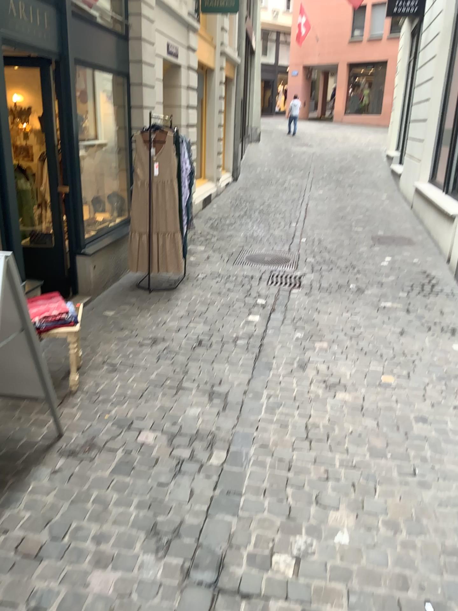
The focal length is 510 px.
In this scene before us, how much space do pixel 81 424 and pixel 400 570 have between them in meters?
1.77

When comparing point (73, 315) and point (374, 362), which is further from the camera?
point (374, 362)

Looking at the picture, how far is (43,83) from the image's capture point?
4352 mm

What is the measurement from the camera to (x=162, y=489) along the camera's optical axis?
237 cm

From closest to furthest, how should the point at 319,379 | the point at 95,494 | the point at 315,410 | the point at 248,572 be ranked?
the point at 248,572, the point at 95,494, the point at 315,410, the point at 319,379

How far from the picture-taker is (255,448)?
2676 mm

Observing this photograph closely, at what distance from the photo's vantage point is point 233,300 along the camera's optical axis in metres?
4.78

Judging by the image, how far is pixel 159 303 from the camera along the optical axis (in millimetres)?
4762

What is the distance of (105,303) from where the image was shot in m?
4.84

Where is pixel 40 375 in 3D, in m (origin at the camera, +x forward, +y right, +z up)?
(2.52, -0.93, -0.38)

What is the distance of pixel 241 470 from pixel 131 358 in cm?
150

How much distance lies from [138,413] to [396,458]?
1.46 meters

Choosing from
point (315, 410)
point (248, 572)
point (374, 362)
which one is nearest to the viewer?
point (248, 572)

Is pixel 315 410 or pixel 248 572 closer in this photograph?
pixel 248 572

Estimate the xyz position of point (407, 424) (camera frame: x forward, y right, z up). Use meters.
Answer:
(2.94, 1.04, -0.73)

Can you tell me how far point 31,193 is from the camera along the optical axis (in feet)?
13.0

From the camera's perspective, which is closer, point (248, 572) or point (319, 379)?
point (248, 572)

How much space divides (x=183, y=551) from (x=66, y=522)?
1.72 ft

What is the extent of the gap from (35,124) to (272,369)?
9.11ft

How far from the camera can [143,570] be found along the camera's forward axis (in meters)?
1.91

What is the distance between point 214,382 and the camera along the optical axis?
11.2 feet

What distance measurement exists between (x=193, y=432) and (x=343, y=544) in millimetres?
1044

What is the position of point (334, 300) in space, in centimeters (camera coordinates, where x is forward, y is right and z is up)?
(482, 101, -2)
